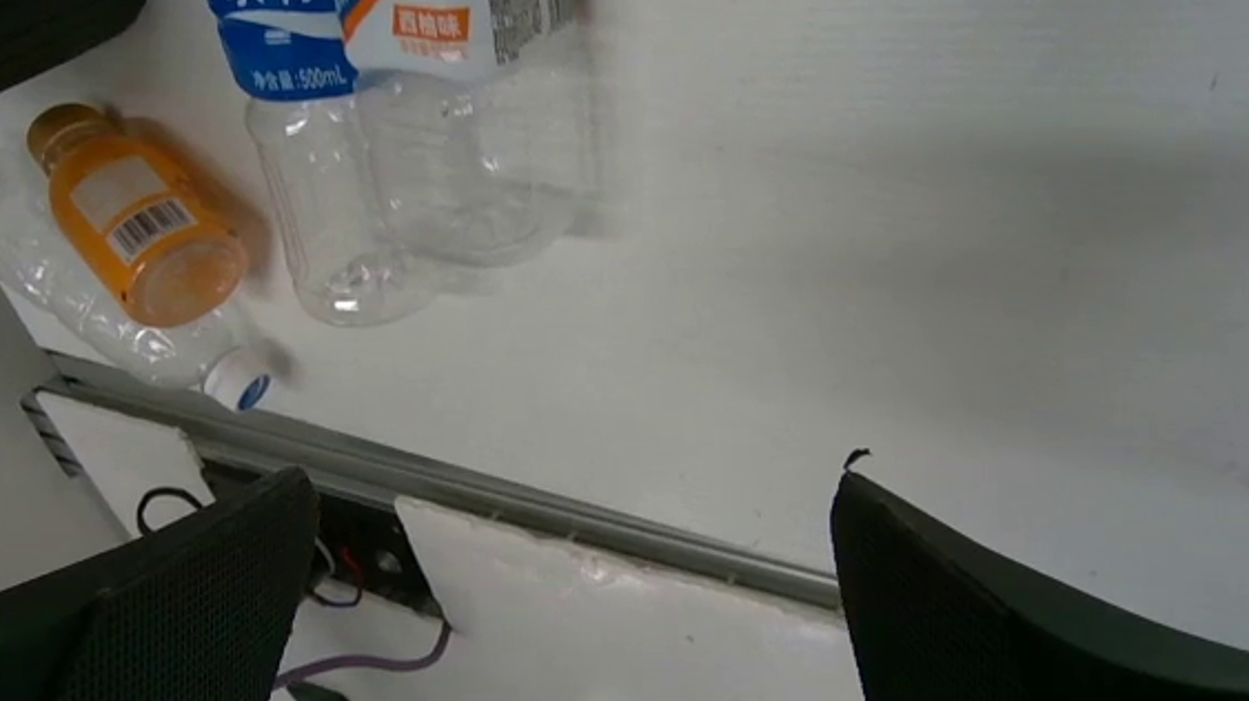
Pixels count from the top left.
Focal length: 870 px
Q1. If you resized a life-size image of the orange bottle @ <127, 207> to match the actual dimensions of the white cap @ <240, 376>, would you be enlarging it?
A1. no

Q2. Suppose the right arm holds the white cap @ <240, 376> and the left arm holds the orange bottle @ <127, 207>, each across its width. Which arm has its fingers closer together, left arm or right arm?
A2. right arm

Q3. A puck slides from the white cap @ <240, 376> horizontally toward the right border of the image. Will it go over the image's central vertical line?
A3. yes

